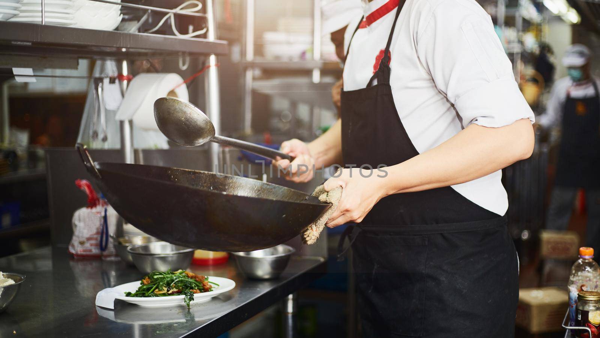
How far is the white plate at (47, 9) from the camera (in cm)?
120.8
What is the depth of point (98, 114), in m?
1.80
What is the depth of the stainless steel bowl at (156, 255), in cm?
142.7
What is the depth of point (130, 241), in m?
1.64
